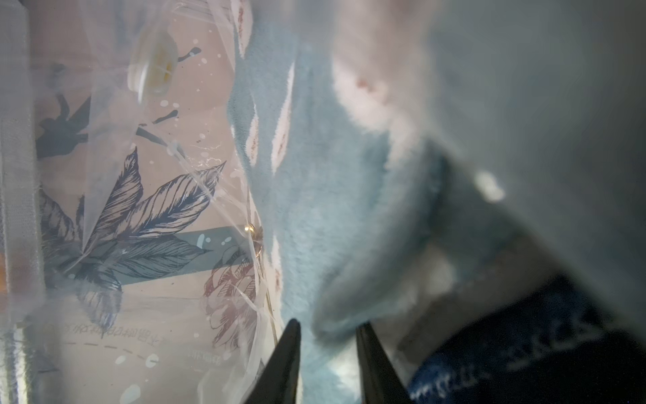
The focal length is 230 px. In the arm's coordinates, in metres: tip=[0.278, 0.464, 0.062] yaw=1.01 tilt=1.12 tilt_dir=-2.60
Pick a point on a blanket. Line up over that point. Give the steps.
Blanket: at (335, 216)
Where the gripper would land: (335, 325)
Offset right in the image ~ 0.007 m
Offset up in the image ~ 0.045 m
Image right, in the arm's axes = (cos(yaw), sin(yaw)) = (cos(1.01), sin(1.01)) = (0.532, 0.847)
Image up, in the arm's axes = (-sin(yaw), cos(yaw)) = (-0.847, 0.532)
Move = offset right * image right + offset up * image up = 0.007 * (0.532, 0.847) + 0.045 * (-0.847, 0.532) = (-0.034, 0.030) m
Goal = tip + move = (0.278, 0.464) + (-0.034, 0.030) = (0.244, 0.494) m
Distance to move = sqrt((-0.034)**2 + 0.030**2) = 0.045 m
Lined up before the move (within 0.02 m)? 0.045 >= 0.02, so no
